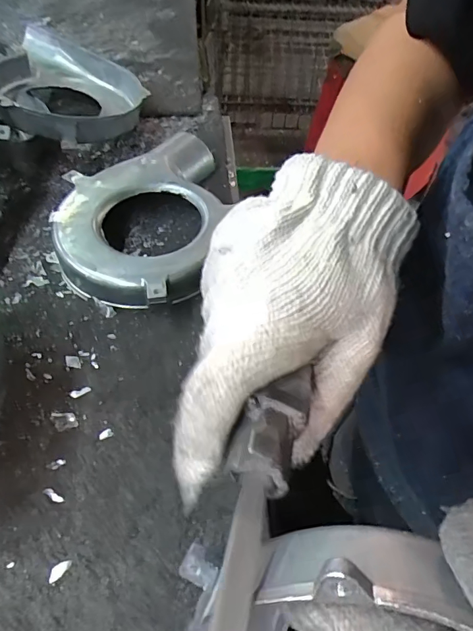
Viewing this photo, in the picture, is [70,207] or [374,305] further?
[70,207]

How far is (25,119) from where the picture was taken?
1.308 ft

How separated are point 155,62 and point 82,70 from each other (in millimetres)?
100

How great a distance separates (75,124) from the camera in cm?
40.1

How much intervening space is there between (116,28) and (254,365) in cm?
61.7

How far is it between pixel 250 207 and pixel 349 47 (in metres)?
1.104

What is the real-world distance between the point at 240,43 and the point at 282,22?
1.094 feet

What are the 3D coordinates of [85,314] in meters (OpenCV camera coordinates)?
(-0.115, -0.001, 0.338)

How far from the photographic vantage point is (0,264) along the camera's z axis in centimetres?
36.4

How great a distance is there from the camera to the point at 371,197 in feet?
0.620

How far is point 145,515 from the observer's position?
0.251 meters

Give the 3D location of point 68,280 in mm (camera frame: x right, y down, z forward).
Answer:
(-133, -28, 351)

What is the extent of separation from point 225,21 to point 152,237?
3.537ft

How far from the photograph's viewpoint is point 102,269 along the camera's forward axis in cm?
32.6

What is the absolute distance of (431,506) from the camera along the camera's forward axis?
0.809 ft

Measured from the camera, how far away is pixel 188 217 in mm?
409

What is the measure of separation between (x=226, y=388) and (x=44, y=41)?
0.506 m

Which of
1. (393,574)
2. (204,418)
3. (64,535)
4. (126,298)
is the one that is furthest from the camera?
(126,298)

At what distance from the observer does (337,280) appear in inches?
6.89

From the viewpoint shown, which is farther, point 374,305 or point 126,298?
point 126,298

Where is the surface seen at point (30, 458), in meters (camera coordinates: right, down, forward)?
(-0.125, 0.087, 0.269)

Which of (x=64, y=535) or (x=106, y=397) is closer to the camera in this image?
(x=64, y=535)

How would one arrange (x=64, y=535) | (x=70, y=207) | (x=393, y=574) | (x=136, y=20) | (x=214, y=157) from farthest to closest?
(x=136, y=20) > (x=214, y=157) > (x=70, y=207) > (x=64, y=535) > (x=393, y=574)
